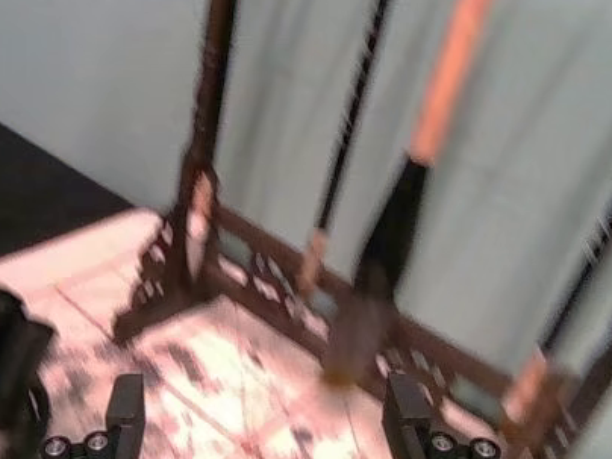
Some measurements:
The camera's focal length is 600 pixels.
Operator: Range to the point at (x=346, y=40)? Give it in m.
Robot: Around 0.466 m
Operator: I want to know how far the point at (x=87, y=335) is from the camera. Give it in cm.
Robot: Around 45.1 cm
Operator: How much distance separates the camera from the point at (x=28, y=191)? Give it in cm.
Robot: Around 59.6 cm
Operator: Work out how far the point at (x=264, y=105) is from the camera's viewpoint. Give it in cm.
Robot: Around 52.6 cm
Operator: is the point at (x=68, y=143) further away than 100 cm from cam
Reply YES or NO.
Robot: NO
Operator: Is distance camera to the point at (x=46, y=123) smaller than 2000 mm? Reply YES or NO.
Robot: YES
